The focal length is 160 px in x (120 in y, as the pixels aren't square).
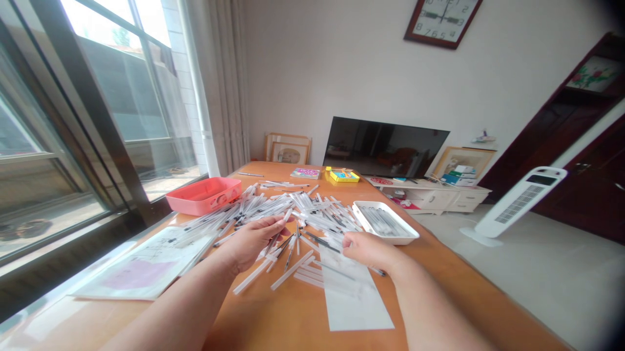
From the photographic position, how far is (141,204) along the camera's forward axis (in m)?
0.80

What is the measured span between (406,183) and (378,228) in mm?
1767

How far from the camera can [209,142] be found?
1.05m

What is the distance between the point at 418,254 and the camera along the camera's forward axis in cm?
40.5

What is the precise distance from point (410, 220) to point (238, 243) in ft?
1.92

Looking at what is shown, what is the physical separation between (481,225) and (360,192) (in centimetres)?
204.7

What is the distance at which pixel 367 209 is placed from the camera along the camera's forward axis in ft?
1.77

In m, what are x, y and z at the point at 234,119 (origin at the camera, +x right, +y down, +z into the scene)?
(-0.549, -0.550, 1.069)

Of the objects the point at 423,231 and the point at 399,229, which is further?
the point at 423,231

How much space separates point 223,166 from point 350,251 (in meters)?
1.15

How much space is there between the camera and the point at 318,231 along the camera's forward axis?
452 mm

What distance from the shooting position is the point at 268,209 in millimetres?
516

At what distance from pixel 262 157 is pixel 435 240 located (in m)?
1.80

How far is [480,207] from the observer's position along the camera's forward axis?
242.9 centimetres

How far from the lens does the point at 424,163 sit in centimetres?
276.0

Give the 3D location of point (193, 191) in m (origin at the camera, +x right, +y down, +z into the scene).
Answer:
(-0.434, 0.052, 0.560)

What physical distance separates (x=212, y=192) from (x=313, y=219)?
44.8 cm

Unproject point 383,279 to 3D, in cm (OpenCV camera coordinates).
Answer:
(14.4, 27.5, 32.4)

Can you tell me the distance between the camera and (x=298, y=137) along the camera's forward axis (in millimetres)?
1752
